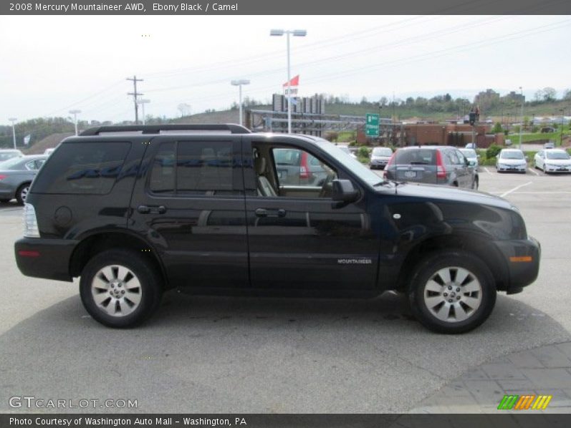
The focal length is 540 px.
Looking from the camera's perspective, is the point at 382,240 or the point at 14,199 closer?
the point at 382,240

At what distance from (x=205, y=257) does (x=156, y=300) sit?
0.67 m

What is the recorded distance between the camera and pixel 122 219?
16.8 feet

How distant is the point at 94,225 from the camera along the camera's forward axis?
5139mm

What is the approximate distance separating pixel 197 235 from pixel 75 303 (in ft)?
6.55

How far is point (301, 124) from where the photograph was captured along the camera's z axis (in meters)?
38.3

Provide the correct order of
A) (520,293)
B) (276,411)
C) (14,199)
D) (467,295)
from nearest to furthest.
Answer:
(276,411)
(467,295)
(520,293)
(14,199)

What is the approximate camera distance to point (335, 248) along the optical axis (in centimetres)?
495

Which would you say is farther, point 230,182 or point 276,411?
point 230,182

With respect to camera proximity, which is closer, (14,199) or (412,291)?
(412,291)

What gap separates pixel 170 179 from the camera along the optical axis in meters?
5.16

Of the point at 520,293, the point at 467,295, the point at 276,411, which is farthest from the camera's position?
the point at 520,293

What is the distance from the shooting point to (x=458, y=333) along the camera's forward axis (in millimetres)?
4935

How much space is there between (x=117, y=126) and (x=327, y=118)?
55.1 m

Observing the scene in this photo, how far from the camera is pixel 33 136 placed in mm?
58326

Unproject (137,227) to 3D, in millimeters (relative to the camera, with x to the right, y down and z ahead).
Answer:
(-1402, 133, 5101)

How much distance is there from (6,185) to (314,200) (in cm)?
1378

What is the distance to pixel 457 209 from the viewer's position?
16.1 ft

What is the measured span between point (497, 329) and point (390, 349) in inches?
46.3

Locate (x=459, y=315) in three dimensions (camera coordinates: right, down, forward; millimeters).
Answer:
(1593, 927, 4915)

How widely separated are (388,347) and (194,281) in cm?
192

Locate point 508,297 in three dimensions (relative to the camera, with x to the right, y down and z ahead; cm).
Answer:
(252, 94, 607)

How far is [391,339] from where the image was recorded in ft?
15.9
